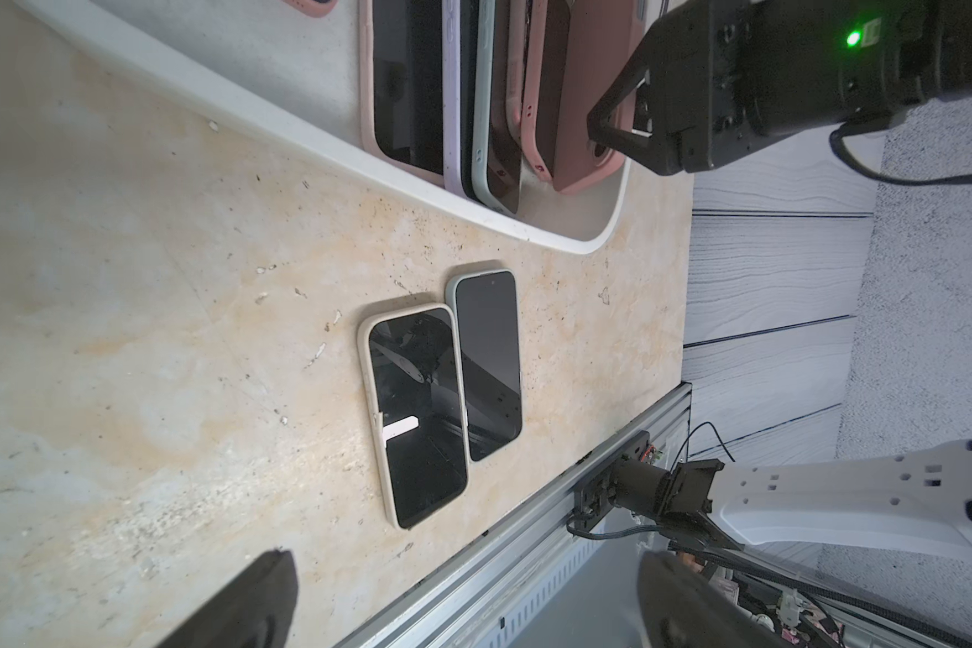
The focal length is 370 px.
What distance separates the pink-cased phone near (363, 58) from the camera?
21 centimeters

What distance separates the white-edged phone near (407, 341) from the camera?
25 centimeters

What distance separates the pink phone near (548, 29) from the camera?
25 centimeters

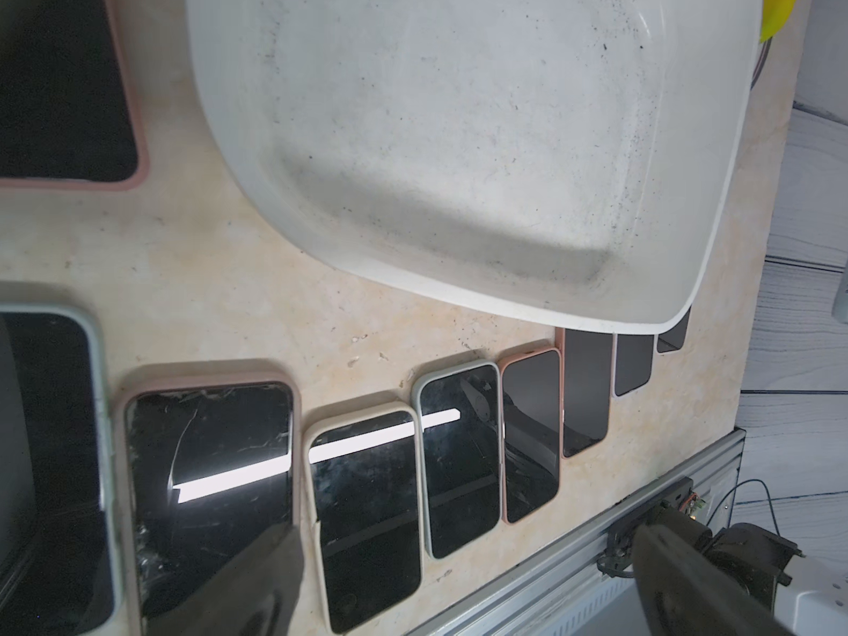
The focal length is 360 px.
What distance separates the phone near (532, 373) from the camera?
31 centimeters

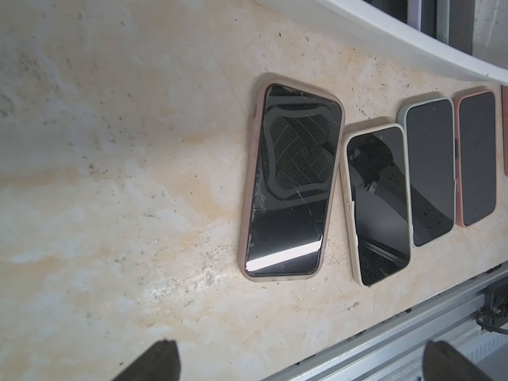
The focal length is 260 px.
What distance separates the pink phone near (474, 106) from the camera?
31 centimeters

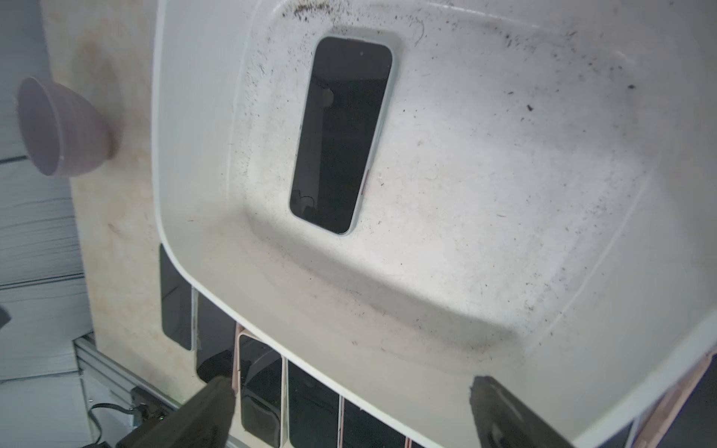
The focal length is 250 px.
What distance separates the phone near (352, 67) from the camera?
21 centimeters

